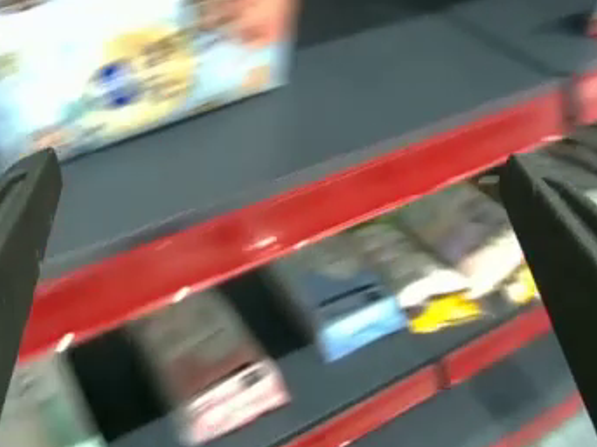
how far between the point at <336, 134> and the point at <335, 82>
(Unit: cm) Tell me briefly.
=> Going straight from the point at <336, 134> to the point at <335, 82> covers 7.3 centimeters.
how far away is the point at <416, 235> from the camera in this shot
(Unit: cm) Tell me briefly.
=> From where the picture was taken, the point at <416, 235> is about 89.3 centimeters away.
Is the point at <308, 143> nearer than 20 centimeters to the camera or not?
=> No
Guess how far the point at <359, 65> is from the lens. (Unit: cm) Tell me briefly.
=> The point at <359, 65> appears at a camera distance of 47.8 centimeters.
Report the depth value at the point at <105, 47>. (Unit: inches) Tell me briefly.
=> The point at <105, 47> has a depth from the camera of 13.1 inches.
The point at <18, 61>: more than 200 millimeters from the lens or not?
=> Yes
